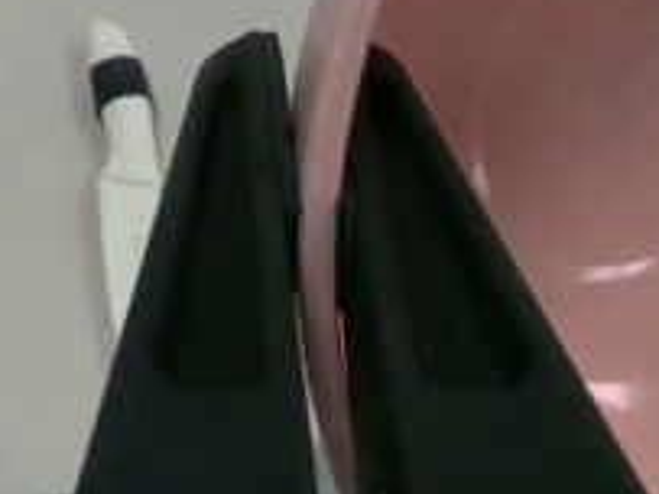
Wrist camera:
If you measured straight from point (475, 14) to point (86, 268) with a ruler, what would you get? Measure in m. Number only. 0.260
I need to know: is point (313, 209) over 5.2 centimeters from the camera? yes
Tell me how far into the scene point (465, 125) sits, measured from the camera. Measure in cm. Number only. 15.6
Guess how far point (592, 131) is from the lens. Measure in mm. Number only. 163
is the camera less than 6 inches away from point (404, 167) yes
